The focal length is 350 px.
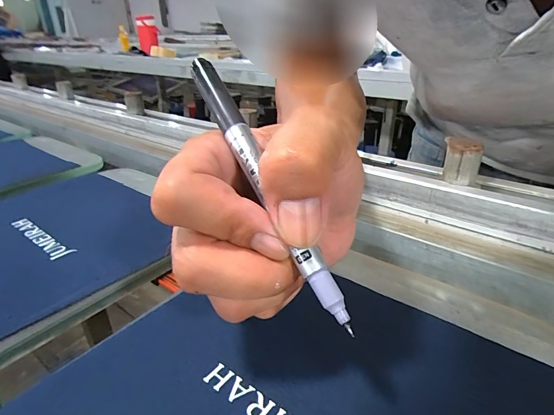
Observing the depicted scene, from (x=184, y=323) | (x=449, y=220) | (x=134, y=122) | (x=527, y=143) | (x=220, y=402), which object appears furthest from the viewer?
(x=134, y=122)

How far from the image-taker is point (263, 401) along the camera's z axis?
14.7 centimetres

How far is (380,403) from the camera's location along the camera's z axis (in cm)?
14.5

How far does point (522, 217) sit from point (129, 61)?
6.462 ft

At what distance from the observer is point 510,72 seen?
0.791 ft

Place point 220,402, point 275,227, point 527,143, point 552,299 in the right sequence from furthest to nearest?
point 527,143 → point 552,299 → point 220,402 → point 275,227

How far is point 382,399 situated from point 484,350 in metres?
0.06

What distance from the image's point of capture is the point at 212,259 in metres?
0.12

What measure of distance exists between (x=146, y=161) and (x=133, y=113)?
0.10m

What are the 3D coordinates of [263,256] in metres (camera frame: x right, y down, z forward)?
(-0.005, 0.018, 0.130)

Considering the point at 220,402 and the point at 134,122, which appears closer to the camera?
the point at 220,402

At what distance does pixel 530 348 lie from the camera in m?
0.17

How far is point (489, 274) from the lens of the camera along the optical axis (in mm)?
235

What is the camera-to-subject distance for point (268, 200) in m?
0.12

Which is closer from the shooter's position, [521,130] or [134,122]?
[521,130]

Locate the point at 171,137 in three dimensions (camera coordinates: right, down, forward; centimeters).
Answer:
(-13.7, -9.0, 45.1)

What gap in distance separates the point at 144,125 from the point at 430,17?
1.267 ft

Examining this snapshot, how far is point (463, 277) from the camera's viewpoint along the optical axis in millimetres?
249

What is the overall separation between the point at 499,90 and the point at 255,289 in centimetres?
25.7

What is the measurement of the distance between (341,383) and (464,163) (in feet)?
0.64

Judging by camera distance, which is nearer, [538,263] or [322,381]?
[322,381]

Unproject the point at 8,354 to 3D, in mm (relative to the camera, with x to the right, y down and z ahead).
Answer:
(-134, 73, 174)

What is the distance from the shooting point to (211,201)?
122 millimetres
